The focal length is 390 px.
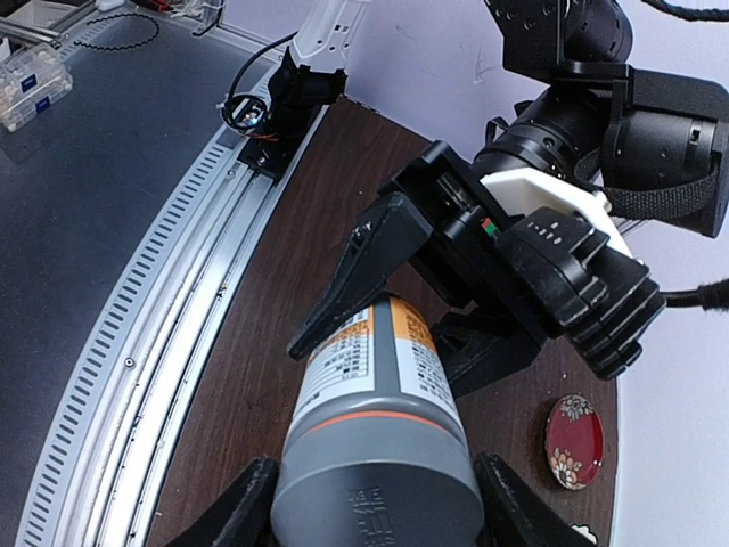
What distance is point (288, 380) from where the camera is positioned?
403mm

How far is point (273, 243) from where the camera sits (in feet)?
1.539

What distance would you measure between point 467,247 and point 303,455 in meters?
0.097

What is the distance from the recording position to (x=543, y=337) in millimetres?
152

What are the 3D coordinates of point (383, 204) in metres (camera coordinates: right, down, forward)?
(0.005, -0.025, 0.147)

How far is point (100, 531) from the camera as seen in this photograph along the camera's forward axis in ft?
0.813

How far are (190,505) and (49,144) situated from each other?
48.5 centimetres

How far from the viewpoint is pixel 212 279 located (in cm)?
41.4

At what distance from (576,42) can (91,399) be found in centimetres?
47.5

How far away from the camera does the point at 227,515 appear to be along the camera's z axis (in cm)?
6.3

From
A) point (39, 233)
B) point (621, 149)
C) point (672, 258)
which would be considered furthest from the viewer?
point (672, 258)

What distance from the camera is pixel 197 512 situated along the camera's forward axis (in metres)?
0.302

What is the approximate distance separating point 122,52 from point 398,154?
1.710 ft

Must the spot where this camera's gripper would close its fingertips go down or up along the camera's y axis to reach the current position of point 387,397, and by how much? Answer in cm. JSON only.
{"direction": "up", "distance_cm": 2.4}

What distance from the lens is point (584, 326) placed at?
74 millimetres

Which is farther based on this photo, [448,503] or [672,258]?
[672,258]

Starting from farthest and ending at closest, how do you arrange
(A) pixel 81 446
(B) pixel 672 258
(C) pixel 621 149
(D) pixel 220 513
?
1. (B) pixel 672 258
2. (A) pixel 81 446
3. (C) pixel 621 149
4. (D) pixel 220 513

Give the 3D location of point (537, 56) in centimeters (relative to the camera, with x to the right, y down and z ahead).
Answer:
(8.4, -10.7, 16.1)

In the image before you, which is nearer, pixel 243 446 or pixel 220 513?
pixel 220 513

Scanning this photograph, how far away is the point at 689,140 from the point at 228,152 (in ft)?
1.690

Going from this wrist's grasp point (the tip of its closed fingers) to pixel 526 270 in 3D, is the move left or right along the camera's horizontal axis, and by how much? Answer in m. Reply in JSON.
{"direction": "right", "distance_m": 0.037}

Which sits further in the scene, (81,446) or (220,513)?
(81,446)

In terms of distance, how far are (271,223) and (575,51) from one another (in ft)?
1.316

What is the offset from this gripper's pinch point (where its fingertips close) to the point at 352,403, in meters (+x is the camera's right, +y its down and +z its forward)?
(-0.006, -0.023, -0.004)

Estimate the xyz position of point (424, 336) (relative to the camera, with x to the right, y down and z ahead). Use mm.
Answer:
(19, 24, 135)

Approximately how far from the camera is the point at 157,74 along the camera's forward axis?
503 mm

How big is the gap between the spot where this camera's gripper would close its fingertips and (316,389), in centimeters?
2.9
